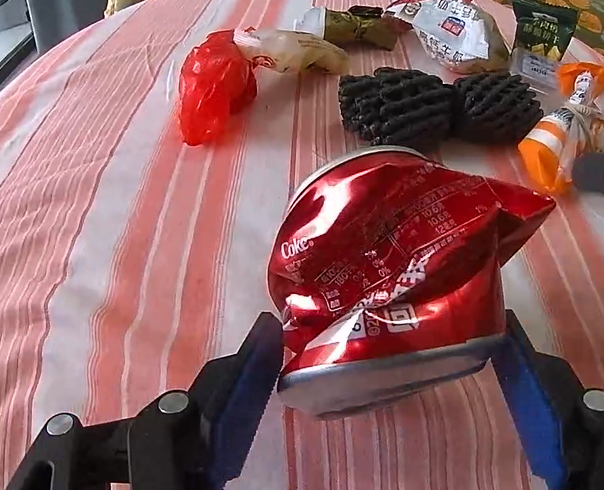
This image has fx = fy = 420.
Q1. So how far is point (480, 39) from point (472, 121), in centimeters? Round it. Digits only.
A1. 8

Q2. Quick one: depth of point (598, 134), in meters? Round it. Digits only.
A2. 0.19

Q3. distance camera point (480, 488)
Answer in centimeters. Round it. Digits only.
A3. 12

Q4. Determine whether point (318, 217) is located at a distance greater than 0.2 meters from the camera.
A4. no

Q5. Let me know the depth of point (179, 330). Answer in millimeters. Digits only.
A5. 162

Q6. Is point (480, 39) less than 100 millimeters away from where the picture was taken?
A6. no

